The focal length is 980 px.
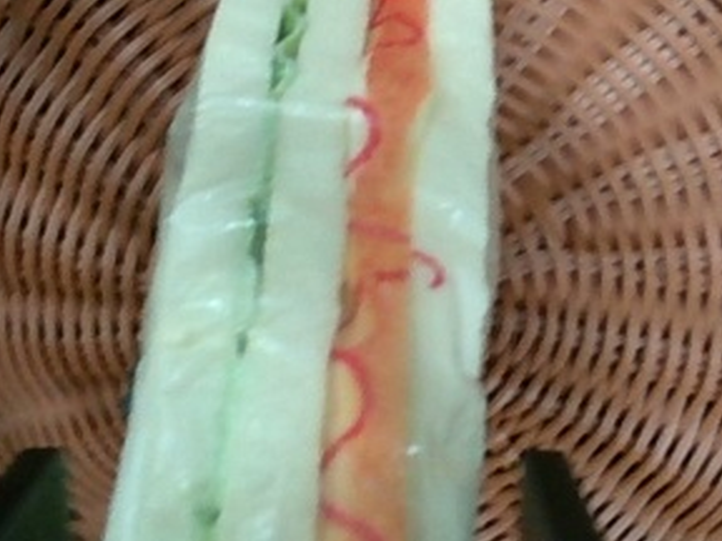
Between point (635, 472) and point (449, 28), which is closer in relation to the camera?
point (449, 28)

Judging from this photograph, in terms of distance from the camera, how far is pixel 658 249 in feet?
0.731

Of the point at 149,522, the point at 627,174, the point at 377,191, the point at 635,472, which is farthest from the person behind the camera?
the point at 635,472

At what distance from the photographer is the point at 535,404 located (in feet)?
0.782

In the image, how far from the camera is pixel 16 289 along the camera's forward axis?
0.235 metres

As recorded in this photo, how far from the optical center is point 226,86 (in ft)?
0.543

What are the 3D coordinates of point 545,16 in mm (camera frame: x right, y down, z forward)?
(40, -55, 205)

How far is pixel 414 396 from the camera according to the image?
138mm

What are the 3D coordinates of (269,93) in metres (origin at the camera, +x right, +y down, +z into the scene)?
(-0.015, -0.030, 0.163)

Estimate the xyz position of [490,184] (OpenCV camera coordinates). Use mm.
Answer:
(21, -14, 160)

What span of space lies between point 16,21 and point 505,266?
0.126 m

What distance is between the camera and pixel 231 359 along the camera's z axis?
0.456 ft

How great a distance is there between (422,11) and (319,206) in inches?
1.81

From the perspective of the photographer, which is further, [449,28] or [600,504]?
[600,504]

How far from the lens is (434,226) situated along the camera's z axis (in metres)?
0.151

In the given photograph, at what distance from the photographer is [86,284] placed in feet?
0.761

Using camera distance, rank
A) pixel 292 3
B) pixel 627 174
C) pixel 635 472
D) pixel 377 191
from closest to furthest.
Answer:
pixel 377 191 → pixel 292 3 → pixel 627 174 → pixel 635 472

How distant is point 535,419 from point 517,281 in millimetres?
35

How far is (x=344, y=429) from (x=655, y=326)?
0.389 feet

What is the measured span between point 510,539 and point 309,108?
13.7cm

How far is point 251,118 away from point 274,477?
2.37 inches

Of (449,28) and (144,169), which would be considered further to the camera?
(144,169)

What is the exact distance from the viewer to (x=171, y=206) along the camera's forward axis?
15.7 cm
